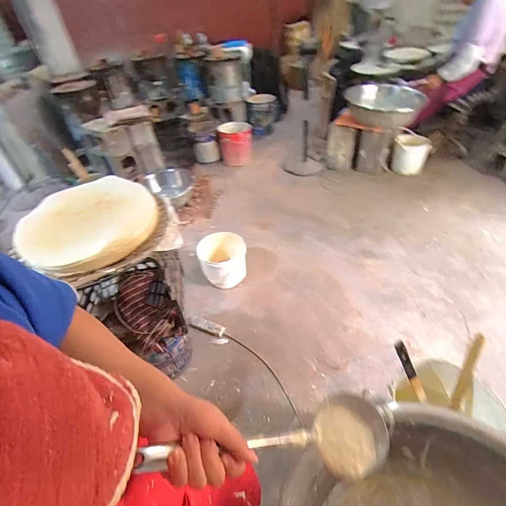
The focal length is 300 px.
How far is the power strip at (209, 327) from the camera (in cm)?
159.7
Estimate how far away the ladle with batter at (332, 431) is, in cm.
35.6
